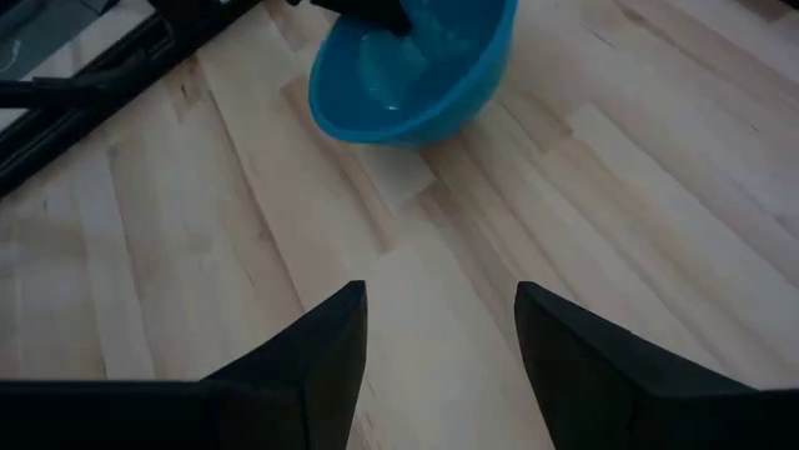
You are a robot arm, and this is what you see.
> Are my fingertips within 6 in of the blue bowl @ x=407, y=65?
No.
